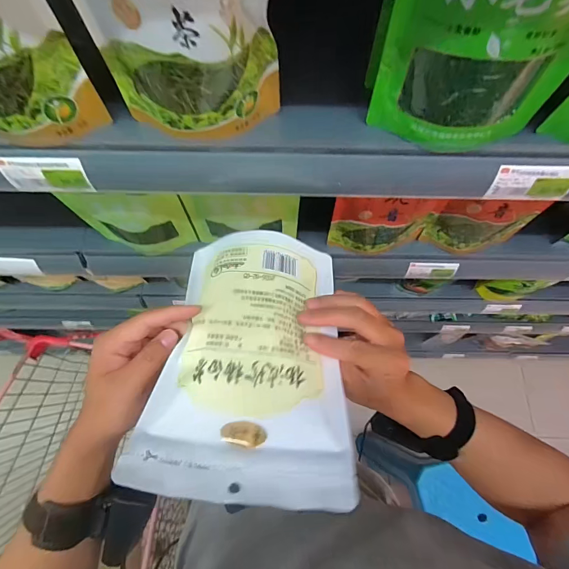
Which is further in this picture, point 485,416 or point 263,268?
point 485,416

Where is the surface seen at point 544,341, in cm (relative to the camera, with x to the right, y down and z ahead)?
(80.0, 17.6, 108.0)

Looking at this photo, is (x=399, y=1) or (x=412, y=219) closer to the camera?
(x=399, y=1)

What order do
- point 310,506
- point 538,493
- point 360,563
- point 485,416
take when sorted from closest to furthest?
point 310,506
point 360,563
point 538,493
point 485,416

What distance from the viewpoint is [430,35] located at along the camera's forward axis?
9.78 inches

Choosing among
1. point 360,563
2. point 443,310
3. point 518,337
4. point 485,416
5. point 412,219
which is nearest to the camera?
point 360,563

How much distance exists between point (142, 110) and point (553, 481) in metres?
0.523

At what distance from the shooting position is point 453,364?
152.2cm

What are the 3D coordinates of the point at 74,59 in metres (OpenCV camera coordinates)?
(-0.163, -0.174, 0.273)

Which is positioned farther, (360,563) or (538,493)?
(538,493)

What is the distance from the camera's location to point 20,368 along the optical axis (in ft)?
2.383

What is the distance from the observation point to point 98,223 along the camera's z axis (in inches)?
19.14

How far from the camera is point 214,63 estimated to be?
0.835 feet

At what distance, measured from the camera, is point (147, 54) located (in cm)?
25.2

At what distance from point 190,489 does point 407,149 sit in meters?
0.329

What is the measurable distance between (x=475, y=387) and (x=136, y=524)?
1.509 metres

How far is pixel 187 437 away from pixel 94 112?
283 mm

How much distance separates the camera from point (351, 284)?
82.7 centimetres

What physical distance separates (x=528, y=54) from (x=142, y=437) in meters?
0.378

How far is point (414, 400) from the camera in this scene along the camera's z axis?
36.0 cm

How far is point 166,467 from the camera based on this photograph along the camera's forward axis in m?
0.224

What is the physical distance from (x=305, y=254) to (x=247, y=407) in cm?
15.6

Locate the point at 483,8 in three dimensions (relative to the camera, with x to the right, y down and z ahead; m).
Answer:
(0.127, -0.176, 0.223)
